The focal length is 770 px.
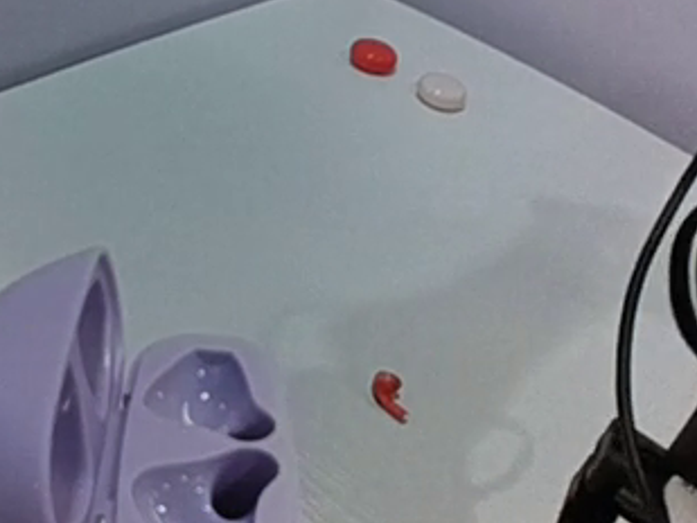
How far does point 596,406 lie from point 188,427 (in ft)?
1.47

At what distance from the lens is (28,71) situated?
61.7 cm

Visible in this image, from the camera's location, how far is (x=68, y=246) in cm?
48.1

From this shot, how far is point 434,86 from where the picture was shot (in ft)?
2.44

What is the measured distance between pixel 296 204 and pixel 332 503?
0.25m

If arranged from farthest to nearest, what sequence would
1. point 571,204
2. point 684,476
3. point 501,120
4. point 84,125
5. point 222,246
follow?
point 501,120
point 571,204
point 84,125
point 222,246
point 684,476

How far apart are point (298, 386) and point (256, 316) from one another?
0.06m

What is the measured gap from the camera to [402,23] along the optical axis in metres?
0.86

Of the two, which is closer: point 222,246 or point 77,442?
point 77,442

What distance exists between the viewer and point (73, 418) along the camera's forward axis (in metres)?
0.08

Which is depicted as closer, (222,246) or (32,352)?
(32,352)

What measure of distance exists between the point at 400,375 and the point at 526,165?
29.7 cm

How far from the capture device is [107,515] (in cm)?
7.7

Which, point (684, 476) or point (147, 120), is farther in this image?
point (147, 120)

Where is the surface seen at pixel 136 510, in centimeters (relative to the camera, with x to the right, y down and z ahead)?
(-2.1, 2.7, 7.6)

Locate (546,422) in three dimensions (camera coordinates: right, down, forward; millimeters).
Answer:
(126, 102, 470)

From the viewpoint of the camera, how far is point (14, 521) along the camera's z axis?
0.07 metres

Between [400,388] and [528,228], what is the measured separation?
0.22 meters

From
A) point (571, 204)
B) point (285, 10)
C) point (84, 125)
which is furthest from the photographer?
point (285, 10)

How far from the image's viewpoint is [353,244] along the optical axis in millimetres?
551

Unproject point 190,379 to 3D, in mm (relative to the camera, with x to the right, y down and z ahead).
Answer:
(-20, 15, 97)

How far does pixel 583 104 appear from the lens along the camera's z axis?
2.669ft

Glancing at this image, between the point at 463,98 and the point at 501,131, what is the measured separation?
2.06 inches
